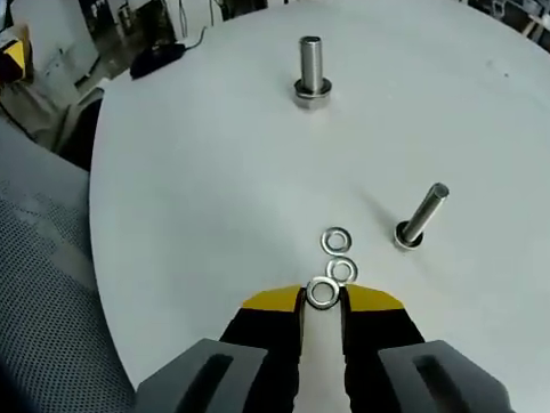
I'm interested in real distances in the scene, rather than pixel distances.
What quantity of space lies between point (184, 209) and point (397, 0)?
2.342ft

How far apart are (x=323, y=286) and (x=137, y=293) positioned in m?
0.14

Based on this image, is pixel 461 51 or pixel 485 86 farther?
pixel 461 51

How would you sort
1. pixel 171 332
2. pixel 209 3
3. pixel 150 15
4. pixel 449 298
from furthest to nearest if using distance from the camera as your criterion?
1. pixel 150 15
2. pixel 209 3
3. pixel 171 332
4. pixel 449 298

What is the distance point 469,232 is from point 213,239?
0.594ft

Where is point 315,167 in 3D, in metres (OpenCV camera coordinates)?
(0.031, -0.030, 0.178)

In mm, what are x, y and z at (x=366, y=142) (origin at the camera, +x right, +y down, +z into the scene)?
(75, -52, 182)

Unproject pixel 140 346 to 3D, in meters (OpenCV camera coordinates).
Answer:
(-0.101, 0.103, 0.133)

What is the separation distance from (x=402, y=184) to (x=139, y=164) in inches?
9.54

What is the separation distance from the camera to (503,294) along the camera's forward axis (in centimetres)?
10.0

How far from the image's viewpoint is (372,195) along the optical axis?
0.519 feet

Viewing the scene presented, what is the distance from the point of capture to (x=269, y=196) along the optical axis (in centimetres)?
17.3

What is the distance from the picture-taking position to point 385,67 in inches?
9.15

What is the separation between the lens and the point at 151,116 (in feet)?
0.85

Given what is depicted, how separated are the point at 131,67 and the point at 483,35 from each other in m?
0.75

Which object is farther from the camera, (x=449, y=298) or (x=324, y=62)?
(x=324, y=62)

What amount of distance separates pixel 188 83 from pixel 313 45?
7.68 inches

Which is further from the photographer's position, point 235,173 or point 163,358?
point 235,173

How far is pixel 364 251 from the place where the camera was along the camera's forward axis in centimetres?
14.1

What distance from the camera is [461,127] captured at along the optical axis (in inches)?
6.77

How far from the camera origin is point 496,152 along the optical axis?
150mm

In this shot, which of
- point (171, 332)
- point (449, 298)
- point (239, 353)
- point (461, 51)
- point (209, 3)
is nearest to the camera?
point (239, 353)

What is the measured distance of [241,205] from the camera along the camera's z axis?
0.17m
